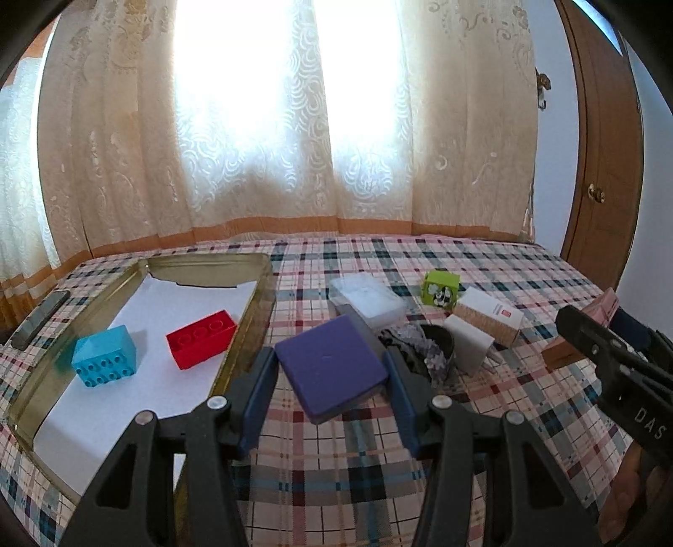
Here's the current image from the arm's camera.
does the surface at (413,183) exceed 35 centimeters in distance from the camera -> yes
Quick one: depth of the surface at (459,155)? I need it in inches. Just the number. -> 15.6
